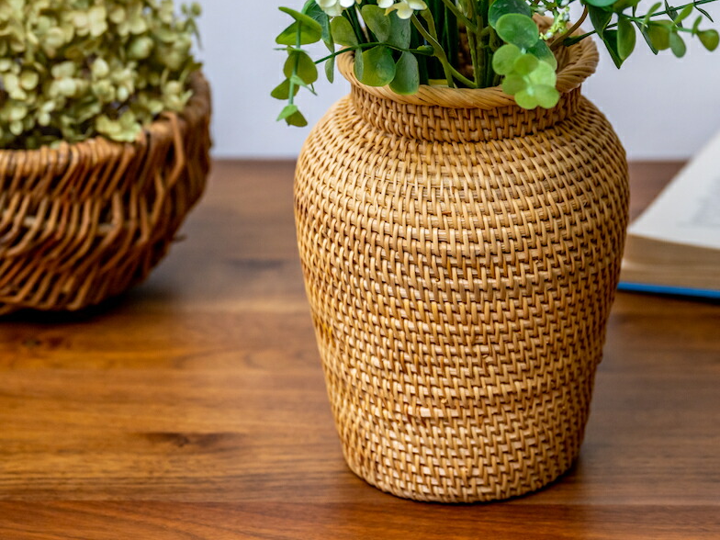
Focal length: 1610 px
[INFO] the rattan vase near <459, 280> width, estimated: 16.9cm.
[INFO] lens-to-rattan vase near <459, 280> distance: 85.3cm.
